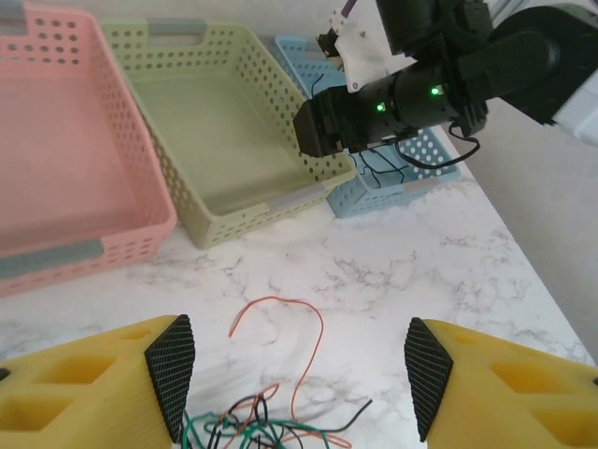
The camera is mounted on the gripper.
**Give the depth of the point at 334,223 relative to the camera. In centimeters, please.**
51.1 cm

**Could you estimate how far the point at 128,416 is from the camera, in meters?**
0.063 m

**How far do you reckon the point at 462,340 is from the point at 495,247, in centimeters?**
64.5 cm

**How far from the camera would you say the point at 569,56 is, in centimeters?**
22.0 cm

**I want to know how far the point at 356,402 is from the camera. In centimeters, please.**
39.0 cm

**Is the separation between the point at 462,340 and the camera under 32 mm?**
no

